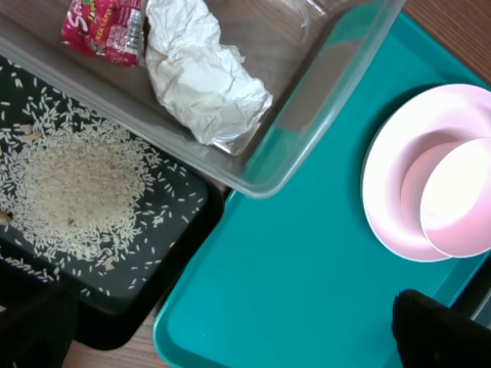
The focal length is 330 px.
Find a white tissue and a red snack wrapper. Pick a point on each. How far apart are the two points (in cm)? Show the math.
White tissue: at (218, 100), depth ≈ 25.8 cm
Red snack wrapper: at (102, 27), depth ≈ 25.7 cm
Difference across the image ≈ 10.7 cm
Depth difference = 25.8 − 25.7 = 0.1 cm
Total distance = √(difference across the image² + depth difference²) = √(10.7² + 0.1²) = 10.7 cm
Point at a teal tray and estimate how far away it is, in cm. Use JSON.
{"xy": [293, 280], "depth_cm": 35.9}
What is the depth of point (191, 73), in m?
0.247
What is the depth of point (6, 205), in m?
0.291
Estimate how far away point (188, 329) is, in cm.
35.2
